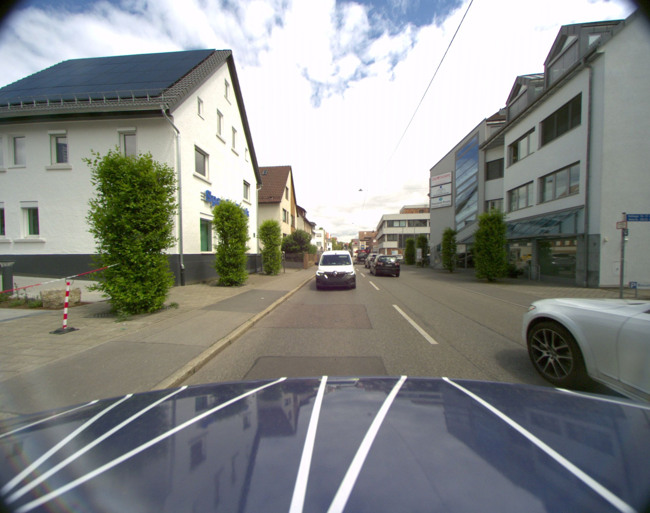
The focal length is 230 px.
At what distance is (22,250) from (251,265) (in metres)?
10.1

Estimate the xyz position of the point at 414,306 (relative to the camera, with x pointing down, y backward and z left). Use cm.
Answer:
(161, -747, -284)

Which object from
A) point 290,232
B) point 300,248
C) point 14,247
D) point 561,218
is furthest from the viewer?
point 290,232

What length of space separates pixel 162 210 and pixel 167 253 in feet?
3.34

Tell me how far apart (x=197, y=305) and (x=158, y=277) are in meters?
1.58

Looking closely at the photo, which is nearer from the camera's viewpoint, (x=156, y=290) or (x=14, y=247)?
(x=156, y=290)

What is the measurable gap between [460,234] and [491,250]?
31.1 ft

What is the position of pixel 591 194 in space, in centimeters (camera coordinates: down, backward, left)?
(-276, -1055, -1196)

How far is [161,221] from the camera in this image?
219 inches

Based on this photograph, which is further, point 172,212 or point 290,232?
point 290,232

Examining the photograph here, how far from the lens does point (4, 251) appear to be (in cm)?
1008

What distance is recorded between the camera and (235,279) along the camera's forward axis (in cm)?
1011

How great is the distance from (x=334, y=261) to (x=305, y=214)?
3365 centimetres

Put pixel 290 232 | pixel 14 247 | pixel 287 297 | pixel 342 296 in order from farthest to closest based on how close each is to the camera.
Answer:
pixel 290 232
pixel 14 247
pixel 342 296
pixel 287 297

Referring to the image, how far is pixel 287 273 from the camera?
1926 centimetres

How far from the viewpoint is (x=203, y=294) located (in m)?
8.76

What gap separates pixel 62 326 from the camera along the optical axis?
191 inches

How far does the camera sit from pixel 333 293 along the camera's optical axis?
1001cm

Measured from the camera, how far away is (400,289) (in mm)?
10889

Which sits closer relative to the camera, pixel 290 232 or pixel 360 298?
pixel 360 298

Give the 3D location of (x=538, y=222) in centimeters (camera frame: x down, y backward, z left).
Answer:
(-213, -1467, -1329)

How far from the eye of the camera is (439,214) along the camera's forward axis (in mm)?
22752

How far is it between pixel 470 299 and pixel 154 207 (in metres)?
10.5
